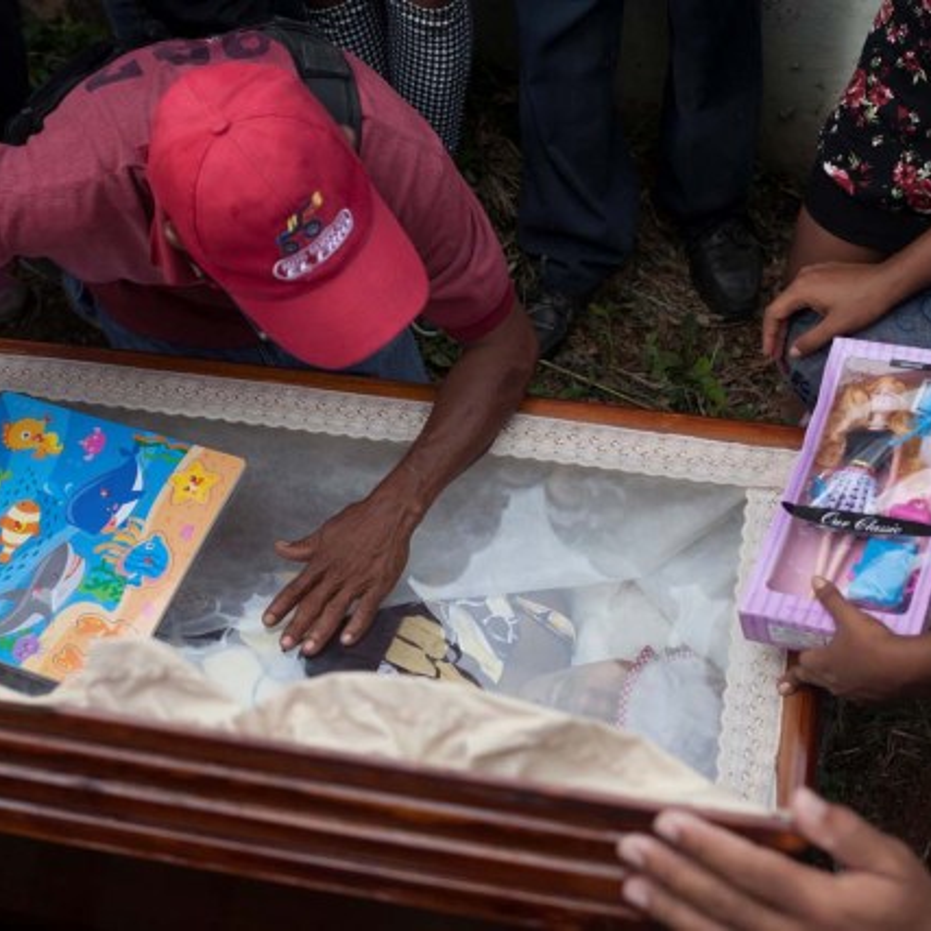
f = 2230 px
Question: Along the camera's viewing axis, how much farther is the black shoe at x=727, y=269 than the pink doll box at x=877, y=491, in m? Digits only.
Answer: 0.94

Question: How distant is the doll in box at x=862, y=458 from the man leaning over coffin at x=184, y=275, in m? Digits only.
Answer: 0.64

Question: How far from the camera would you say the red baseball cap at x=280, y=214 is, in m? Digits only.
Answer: 1.91

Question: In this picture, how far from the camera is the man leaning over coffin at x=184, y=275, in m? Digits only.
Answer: 2.05

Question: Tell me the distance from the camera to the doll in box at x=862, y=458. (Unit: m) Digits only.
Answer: 2.03

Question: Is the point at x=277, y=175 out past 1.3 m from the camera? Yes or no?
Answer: yes

